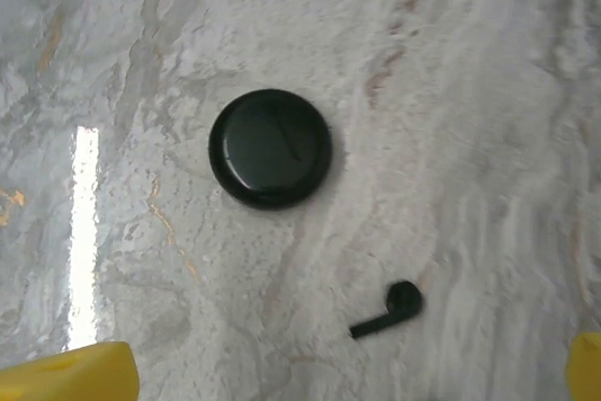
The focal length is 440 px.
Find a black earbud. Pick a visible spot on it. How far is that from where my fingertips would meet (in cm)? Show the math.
Where the fingertips would meet: pixel (351, 358), depth ≈ 9.3 cm
Black earbud: pixel (404, 299), depth ≈ 17.7 cm
Forward = object depth − fingertip depth = 17.7 − 9.3 = 8.4 cm
Right of the fingertips ≈ 2.2 cm
Down from the fingertips ≈ 0.8 cm
Distance = √(forward² + right² + down²) = √(8.4² + 2.2² + 0.8²) = 8.7 cm
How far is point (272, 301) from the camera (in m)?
0.176
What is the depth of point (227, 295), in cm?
17.3
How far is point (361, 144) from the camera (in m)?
0.195
